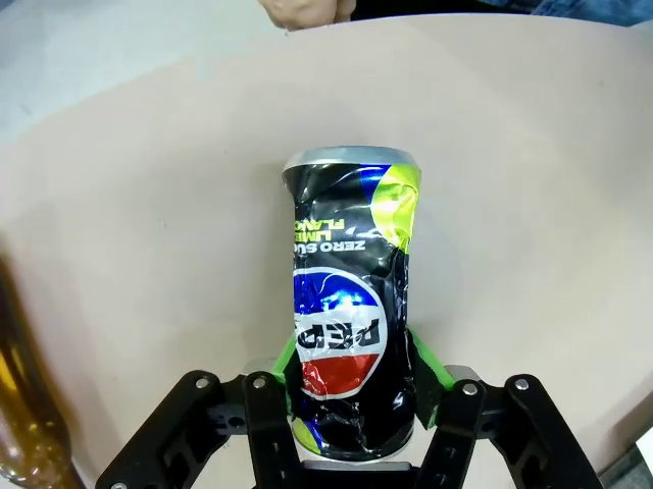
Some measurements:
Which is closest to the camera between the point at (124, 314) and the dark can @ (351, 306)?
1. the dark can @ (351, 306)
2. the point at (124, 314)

1.

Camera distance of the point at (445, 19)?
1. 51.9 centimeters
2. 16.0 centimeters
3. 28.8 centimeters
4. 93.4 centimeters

2.

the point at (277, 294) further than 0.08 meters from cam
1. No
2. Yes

2.

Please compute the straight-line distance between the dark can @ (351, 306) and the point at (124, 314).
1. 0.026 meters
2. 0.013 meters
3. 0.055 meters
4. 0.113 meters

4.

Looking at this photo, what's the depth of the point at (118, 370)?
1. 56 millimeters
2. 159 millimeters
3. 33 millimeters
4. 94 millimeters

2.

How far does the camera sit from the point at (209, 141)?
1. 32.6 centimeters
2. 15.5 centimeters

2.

